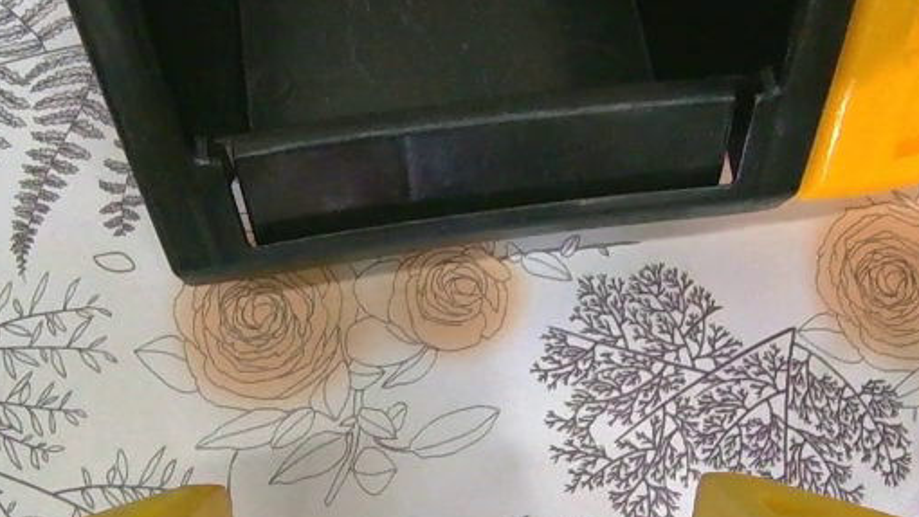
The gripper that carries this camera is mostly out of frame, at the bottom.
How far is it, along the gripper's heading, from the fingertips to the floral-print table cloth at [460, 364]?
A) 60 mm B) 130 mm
A
